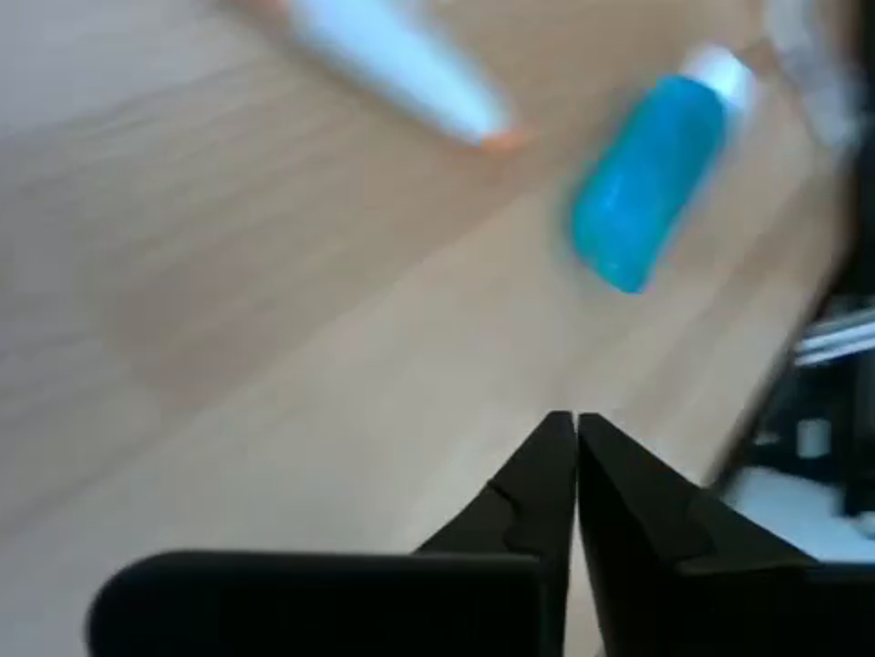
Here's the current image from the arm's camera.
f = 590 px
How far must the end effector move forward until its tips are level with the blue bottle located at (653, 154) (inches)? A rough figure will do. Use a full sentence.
Counting only the direction the gripper points, the blue bottle located at (653, 154) is ahead of the jaw tips by 4 inches.
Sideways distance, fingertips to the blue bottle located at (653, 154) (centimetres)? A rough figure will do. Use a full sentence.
The arm's lateral step to align the jaws with the blue bottle located at (653, 154) is 3 centimetres to the right.
